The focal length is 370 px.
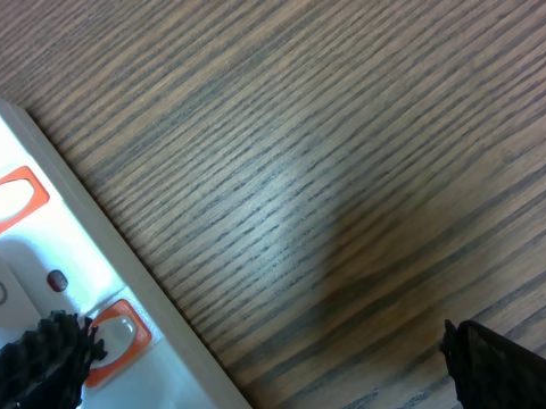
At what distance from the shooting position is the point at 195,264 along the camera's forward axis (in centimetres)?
13.1

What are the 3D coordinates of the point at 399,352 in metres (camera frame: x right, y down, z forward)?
(0.041, 0.048, 0.119)

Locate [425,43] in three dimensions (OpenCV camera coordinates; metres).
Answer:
(0.053, -0.055, 0.125)

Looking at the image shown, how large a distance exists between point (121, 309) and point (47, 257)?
0.028m

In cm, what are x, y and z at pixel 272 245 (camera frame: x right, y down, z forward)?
(0.0, 1.4, 12.7)

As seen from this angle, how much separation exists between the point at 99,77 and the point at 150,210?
0.185 feet

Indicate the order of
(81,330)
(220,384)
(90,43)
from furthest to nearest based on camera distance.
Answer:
(90,43), (220,384), (81,330)

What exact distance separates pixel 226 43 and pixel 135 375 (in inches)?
4.53

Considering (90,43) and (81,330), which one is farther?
(90,43)

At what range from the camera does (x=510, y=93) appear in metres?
0.120

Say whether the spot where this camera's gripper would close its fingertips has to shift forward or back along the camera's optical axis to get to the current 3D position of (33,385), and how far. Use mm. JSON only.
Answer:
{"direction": "back", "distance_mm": 23}

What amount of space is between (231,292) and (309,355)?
34mm

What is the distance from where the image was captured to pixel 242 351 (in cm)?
12.6

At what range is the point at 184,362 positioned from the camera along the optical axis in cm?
11.0

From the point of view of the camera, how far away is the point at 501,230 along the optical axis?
0.386 ft

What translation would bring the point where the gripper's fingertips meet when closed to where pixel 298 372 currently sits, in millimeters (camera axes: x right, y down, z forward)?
(8, 22, 28)

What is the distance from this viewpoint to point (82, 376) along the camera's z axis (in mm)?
90

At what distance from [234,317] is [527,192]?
0.343 ft

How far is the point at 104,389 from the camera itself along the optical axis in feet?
0.349

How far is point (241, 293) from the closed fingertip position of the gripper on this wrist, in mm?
35

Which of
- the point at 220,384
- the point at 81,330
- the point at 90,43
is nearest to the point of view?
the point at 81,330

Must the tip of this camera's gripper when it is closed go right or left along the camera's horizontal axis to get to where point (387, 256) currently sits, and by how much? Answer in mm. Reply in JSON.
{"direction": "right", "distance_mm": 37}

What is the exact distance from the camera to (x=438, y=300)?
0.119m

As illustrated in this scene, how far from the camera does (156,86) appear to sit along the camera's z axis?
0.138 metres

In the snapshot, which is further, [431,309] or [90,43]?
[90,43]

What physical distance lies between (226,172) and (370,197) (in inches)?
1.99

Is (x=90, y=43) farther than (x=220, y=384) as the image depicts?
Yes
